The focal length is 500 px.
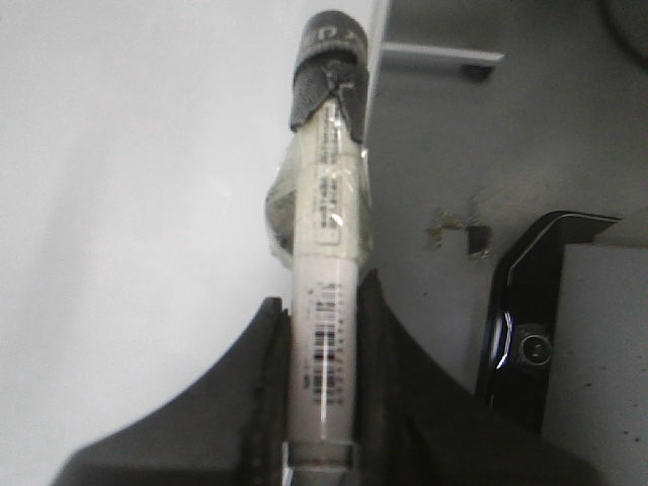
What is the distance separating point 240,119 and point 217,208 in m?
0.065

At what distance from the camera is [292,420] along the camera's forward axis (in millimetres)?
102

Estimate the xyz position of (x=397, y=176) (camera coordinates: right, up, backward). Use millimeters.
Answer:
(163, 99, -1116)

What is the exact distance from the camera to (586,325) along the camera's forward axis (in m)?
0.729

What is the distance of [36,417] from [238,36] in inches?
10.68

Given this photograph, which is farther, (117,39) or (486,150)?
(486,150)

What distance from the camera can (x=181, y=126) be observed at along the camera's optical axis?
1.063 ft

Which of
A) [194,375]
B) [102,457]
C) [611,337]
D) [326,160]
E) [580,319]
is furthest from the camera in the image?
[580,319]

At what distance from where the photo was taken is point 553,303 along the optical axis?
0.868m

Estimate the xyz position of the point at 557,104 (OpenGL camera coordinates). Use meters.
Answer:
(0.500, 0.249, -1.076)

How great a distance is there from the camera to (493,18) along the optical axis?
45.03 inches

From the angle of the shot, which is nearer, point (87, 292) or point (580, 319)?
point (87, 292)

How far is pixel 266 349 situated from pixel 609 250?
0.750 meters

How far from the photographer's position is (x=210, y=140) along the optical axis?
33.8 centimetres

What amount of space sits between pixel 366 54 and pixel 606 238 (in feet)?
2.689

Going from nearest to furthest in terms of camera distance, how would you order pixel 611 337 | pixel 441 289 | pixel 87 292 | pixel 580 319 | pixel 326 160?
pixel 326 160, pixel 87 292, pixel 611 337, pixel 580 319, pixel 441 289

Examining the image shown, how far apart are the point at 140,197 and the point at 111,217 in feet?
0.066

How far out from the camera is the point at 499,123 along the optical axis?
109.4cm

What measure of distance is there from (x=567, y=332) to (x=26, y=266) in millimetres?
747

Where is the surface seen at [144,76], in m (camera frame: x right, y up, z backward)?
(-0.112, 0.090, -0.311)

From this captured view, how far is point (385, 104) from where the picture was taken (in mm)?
1158

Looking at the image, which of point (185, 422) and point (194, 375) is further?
point (194, 375)

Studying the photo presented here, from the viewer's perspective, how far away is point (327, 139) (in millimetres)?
120
